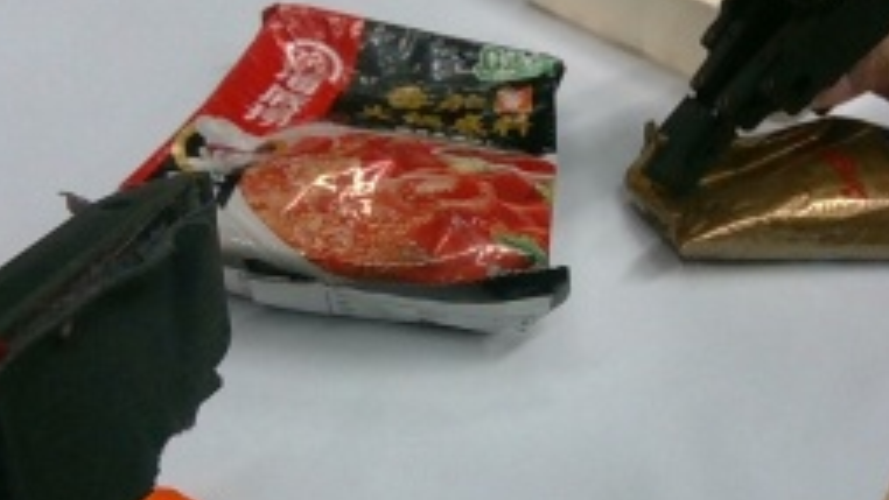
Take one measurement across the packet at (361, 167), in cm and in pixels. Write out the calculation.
Actual size ~ 13.4 cm
Opposite edges: (174, 136), (550, 199)
Apparent size = sqrt((550 - 174)**2 + (199 - 136)**2) = 381 px
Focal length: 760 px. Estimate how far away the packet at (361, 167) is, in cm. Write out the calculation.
Depth = focal length * actual size / apparent size = 760 * 13.4 / 381 = 26.7 cm
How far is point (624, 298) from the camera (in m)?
0.283
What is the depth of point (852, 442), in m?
0.242
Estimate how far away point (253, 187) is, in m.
0.235
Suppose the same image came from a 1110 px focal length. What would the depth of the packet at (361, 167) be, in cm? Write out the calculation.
Depth = focal length * actual size / apparent size = 1110 * 13.4 / 381 = 39.0 cm
